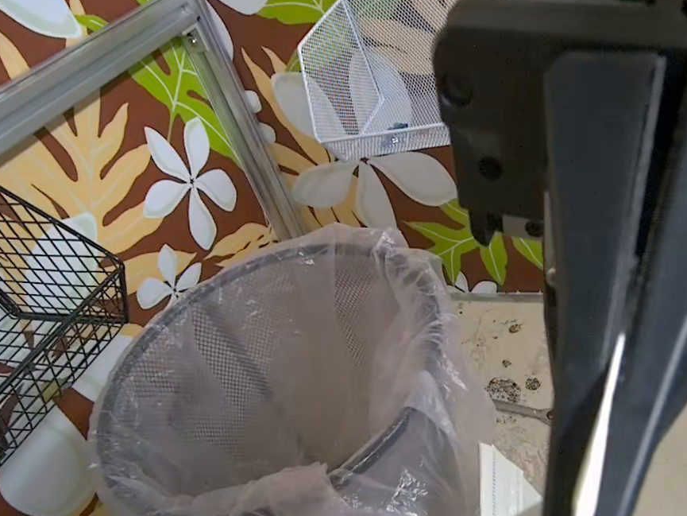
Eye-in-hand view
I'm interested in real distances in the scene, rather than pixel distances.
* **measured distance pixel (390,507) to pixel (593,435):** 26.0 centimetres.
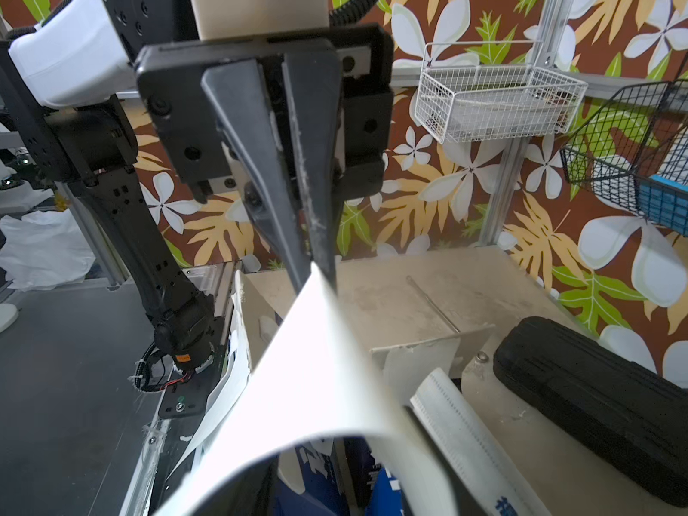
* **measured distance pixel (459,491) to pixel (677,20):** 69.4 centimetres.
